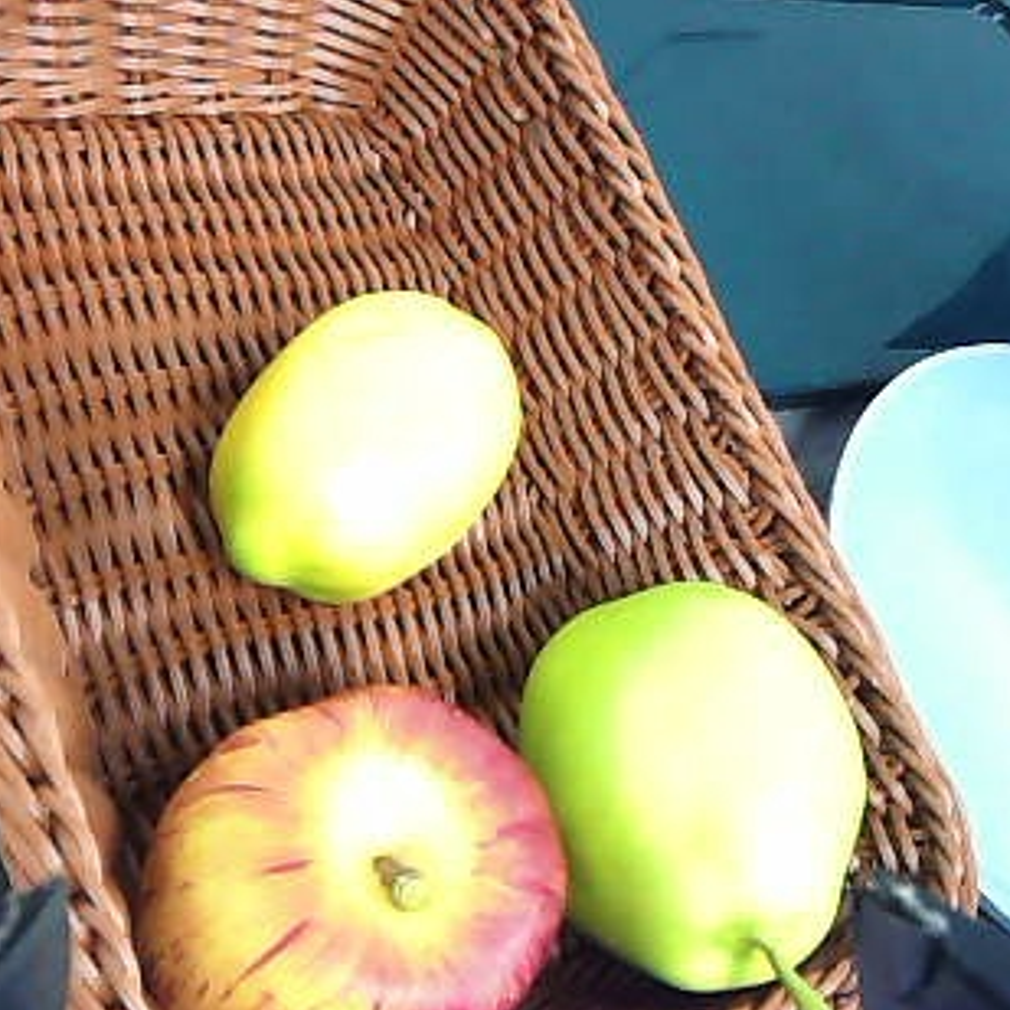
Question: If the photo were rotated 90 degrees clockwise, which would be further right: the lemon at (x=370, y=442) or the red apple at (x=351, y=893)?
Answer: the lemon

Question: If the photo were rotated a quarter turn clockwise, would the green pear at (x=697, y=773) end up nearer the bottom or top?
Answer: bottom

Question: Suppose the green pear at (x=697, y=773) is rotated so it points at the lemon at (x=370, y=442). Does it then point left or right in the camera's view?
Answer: left

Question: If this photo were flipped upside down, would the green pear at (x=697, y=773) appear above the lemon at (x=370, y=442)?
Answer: yes

